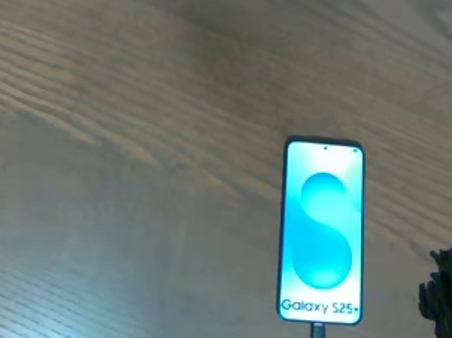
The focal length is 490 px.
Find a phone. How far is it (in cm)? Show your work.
Location: (324, 163)
Endpoints: (318, 321), (326, 139)
Span in the image = √((326 − 318)² + (321 − 139)²) = 182 px
Actual span ≈ 16.0 cm
Depth = focal length × actual span ÷ span in the image = 490 × 16.0 ÷ 182 = 43.1 cm
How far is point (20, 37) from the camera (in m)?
0.451
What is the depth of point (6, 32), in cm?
45.1
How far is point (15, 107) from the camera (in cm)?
43.7
